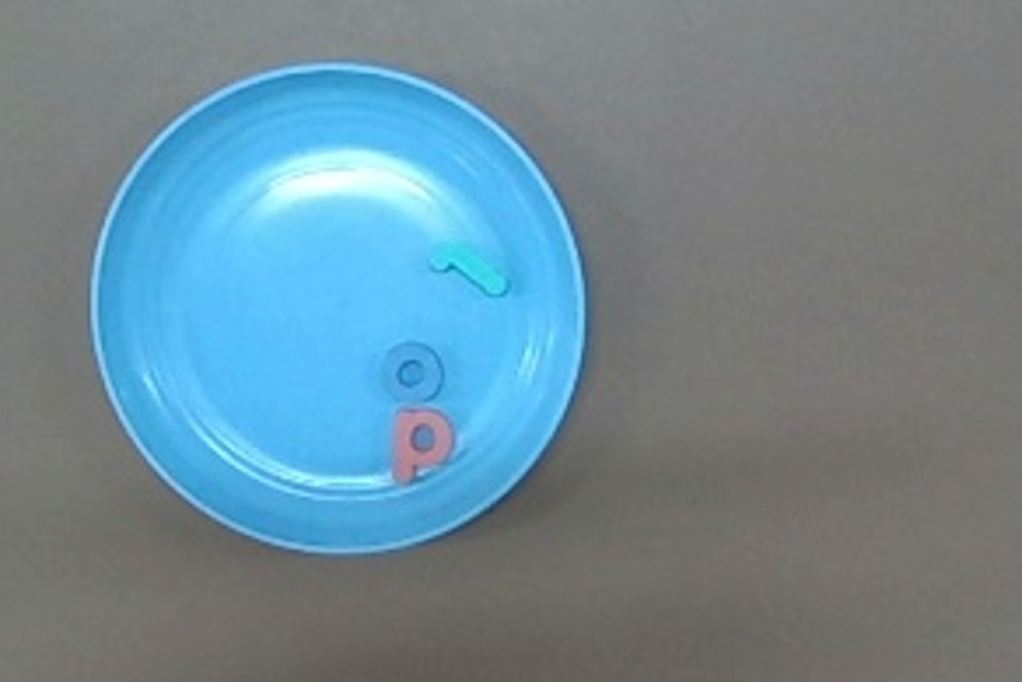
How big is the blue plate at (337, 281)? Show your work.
Physical size ≈ 19.7 cm
Edge pixels: (92, 307), (582, 307)
Size in pixels = 582 − 92 = 490 px
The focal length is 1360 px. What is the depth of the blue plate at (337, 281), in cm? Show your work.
Distance = focal length × physical size / size in pixels = 1360 × 19.7 / 490 = 54.7 cm
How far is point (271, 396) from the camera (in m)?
0.57
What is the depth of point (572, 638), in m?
0.60
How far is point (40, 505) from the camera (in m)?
0.58
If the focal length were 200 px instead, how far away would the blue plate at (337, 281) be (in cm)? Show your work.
Distance = focal length × physical size / size in pixels = 200 × 19.7 / 490 = 8.0 cm
